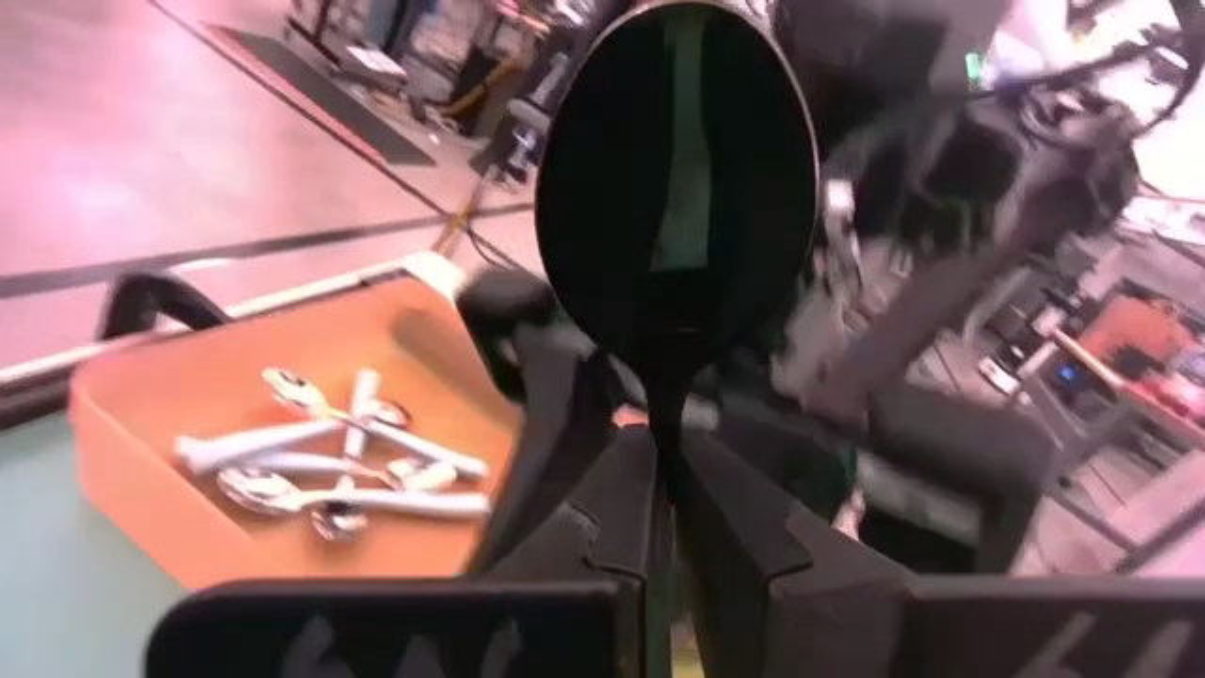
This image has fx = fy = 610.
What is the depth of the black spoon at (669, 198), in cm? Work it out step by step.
Physical size ≈ 5.0 cm
Endpoints: (578, 322), (778, 51)
Size in the image = sqrt((778 - 578)^2 + (322 - 51)^2) = 337 px
Distance = focal length * physical size / size in the image = 610 * 5.0 / 337 = 9.1 cm
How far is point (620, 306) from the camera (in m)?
0.100
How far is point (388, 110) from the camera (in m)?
3.777
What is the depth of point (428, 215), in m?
2.899
